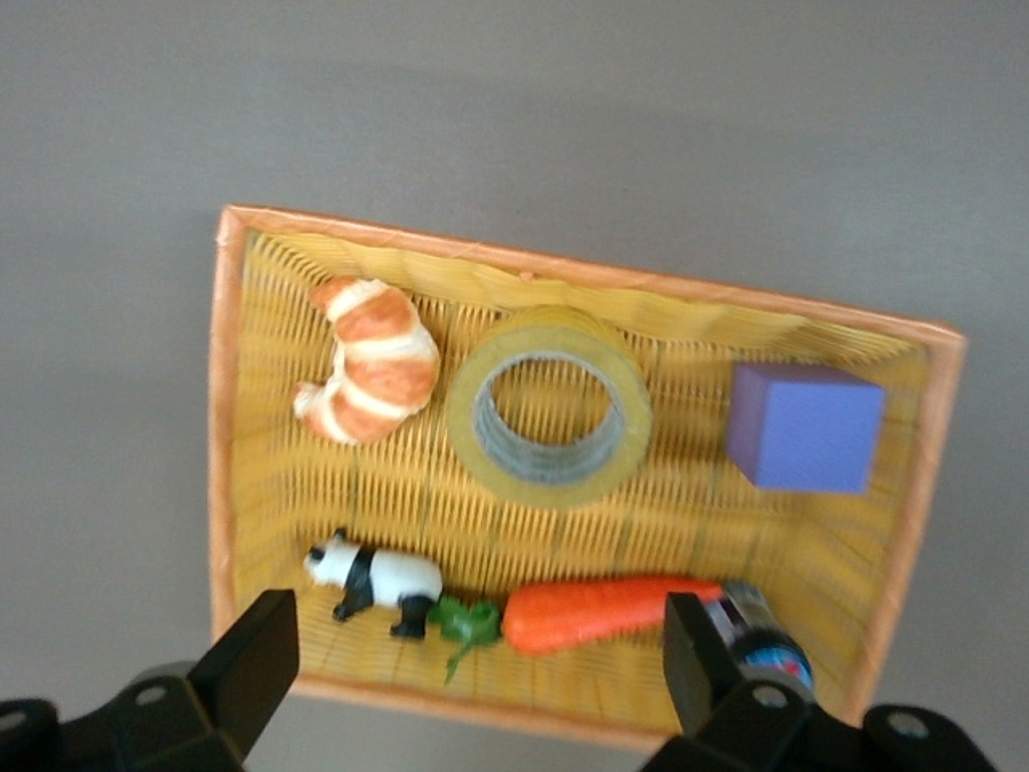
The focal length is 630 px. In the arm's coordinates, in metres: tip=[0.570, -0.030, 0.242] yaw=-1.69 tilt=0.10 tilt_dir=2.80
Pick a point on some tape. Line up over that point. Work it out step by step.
Tape: pixel (523, 470)
Where the gripper would land: (512, 418)
Error right in the picture ≈ 0.007 m
Error up in the picture ≈ -0.021 m
Picture right, in the arm's axes = (cos(yaw), sin(yaw)) = (cos(-1.69), sin(-1.69)) = (-0.119, -0.993)
Picture up, in the arm's axes = (-sin(yaw), cos(yaw)) = (0.993, -0.119)
Move = error right * picture right + error up * picture up = 0.007 * (-0.119, -0.993) + (-0.021) * (0.993, -0.119) = (-0.022, -0.004) m
Goal = tip + move = (0.570, -0.030) + (-0.022, -0.004) = (0.548, -0.034) m
Length of the move = sqrt((-0.022)^2 + (-0.004)^2) = 0.022 m
Lined up already (within 0.02 m)? 0.022 >= 0.02, so no
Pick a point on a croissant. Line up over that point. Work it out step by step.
Croissant: pixel (383, 377)
Where the gripper would land: (512, 418)
Error right in the picture ≈ -0.070 m
Error up in the picture ≈ 0.037 m
Picture right, in the arm's axes = (cos(yaw), sin(yaw)) = (cos(-1.69), sin(-1.69)) = (-0.119, -0.993)
Picture up, in the arm's axes = (-sin(yaw), cos(yaw)) = (0.993, -0.119)
Move = error right * picture right + error up * picture up = -0.070 * (-0.119, -0.993) + 0.037 * (0.993, -0.119) = (0.045, 0.065) m
Goal = tip + move = (0.570, -0.030) + (0.045, 0.065) = (0.615, 0.035) m
Length of the move = sqrt(0.045^2 + 0.065^2) = 0.079 m
Lined up already (within 0.02 m)? 0.079 >= 0.02, so no
